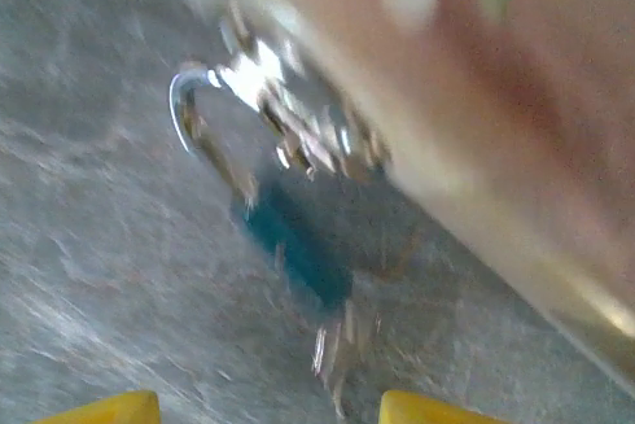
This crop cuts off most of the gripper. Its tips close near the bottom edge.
Lining up with the blue padlock at (296,247) — what's the left/right and up/down move for the gripper, in cm? Answer in a sentence. The planar move that aligns the end effector with the blue padlock at (296,247) is 0.7 cm right and 1.2 cm up.
Along the line the hand is pointing, how far ahead of the fingertips does the pink tin at (522,139) lie, in cm? Answer in a sentence. Looking down the gripper's axis, the fingertips are behind the pink tin at (522,139) by 4.5 cm.
How far forward along the gripper's pointing direction does the blue padlock at (296,247) sit relative to the gripper's fingertips, in cm? Answer in a sentence. The approach-axis offset between the TCP and the blue padlock at (296,247) is 4.3 cm.
what's the in-plane offset to the pink tin at (522,139) from the tool tip's line
Answer in cm. Answer in a sentence. Aiming the tool tip at the pink tin at (522,139) without moving forward requires 5.8 cm right and 3.9 cm up.
From the jaws, how far left or right is the key at (340,358), in cm? Answer in a sentence. The TCP must translate sideways to align with the key at (340,358), by 1.8 cm right.
